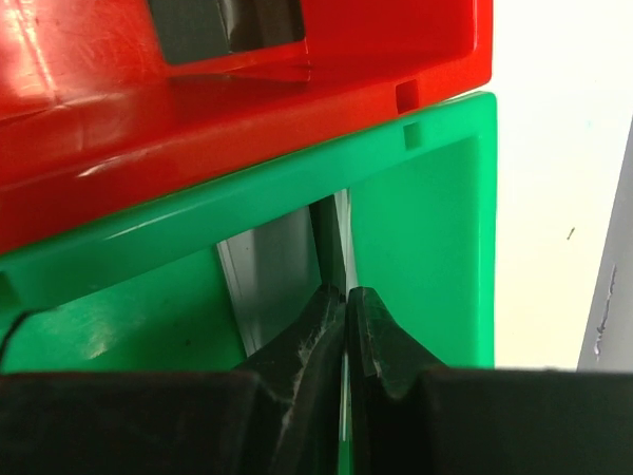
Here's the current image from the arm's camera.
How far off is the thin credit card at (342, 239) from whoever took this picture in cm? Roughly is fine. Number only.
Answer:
19
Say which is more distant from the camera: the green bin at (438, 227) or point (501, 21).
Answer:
point (501, 21)
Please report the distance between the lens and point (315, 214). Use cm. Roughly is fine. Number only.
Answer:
19
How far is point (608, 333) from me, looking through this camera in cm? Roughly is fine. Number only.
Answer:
43
